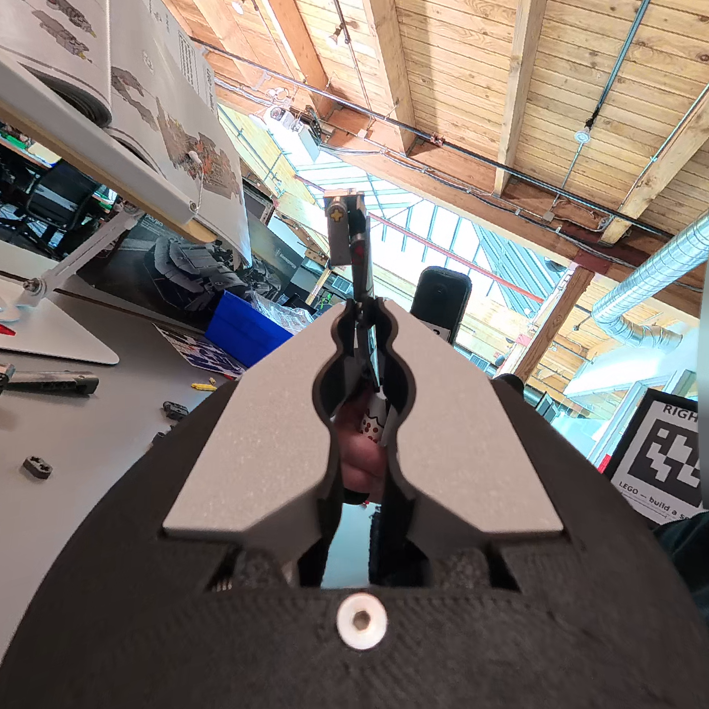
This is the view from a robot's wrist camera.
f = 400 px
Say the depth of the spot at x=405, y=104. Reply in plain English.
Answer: Roughly 13.6 feet.
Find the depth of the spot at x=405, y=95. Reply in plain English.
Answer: Approximately 13.3 feet.
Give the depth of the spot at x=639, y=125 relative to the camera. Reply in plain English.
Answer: Looks like 9.5 feet.
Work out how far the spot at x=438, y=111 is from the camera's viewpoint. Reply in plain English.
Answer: Roughly 13.4 feet from the viewpoint.
